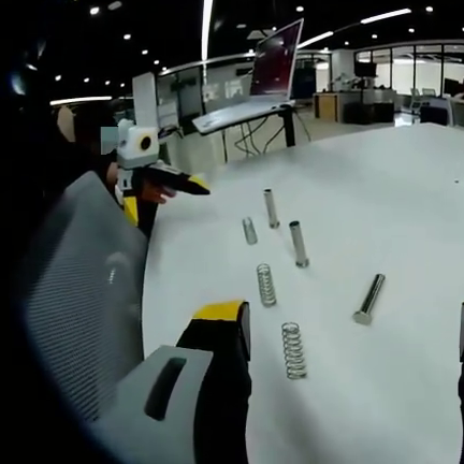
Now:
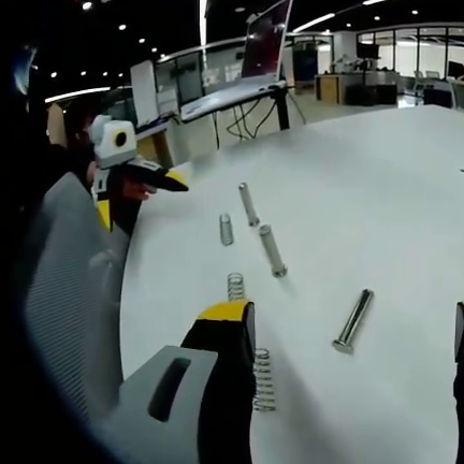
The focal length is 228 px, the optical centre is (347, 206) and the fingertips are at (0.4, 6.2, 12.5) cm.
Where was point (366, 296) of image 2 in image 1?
[379, 279]
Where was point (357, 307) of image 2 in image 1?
[372, 287]
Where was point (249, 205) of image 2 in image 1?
[272, 209]
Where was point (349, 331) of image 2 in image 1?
[368, 304]
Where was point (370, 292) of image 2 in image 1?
[382, 276]
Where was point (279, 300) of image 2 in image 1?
[304, 285]
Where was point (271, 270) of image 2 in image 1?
[294, 262]
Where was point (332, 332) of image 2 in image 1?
[352, 307]
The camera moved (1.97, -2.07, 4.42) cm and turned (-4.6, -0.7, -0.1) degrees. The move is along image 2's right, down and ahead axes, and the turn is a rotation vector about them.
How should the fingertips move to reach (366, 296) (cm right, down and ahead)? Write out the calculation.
In image 1: (379, 279)
Lens distortion: small
Corrected for the turn = (379, 279) rotated by (4.6, 0.7, 0.1) degrees = (381, 259)
Disparity in y = 259 − 296 = -37 px
Pixels from centre = 259 − 206 = 53 px
Depth = (focal length × move down − pixels from centre × move ahead) ÷ disparity = (228 × (-2.07) − 53 × 4.42) ÷ (-37) = (-471.96 − 234.26) ÷ (-37) = -706.22 ÷ (-37) = 19.1 cm
Right of the camera ≈ 1.8 cm
Down from the camera ≈ 8.1 cm
From the fingertips = (right, down, depth) − fingertips = (1.8, 8.1, 19.1) − (0.4, 6.2, 12.5) = (1.4, 1.9, 6.6) cm
Would closing now pinch that exact spot? no
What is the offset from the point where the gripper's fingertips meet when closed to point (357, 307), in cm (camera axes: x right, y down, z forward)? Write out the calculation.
In image 1: (372, 287)
Lens distortion: small
Corrected for the turn = (372, 287) rotated by (4.6, 0.7, 0.1) degrees = (374, 267)
Disparity in y = 267 − 307 = -40 px
Pixels from centre = 267 − 206 = 61 px
Depth = (focal length × move down − pixels from centre × move ahead) ÷ disparity = (228 × (-2.07) − 61 × 4.42) ÷ (-40) = (-471.96 − 269.62) ÷ (-40) = -741.58 ÷ (-40) = 18.5 cm
Right of the camera ≈ 0.9 cm
Down from the camera ≈ 8.9 cm
From the fingertips = (right, down, depth) − fingertips = (0.9, 8.9, 18.5) − (0.4, 6.2, 12.5) = (0.5, 2.7, 6.0) cm
Would closing now pinch that exact spot? no
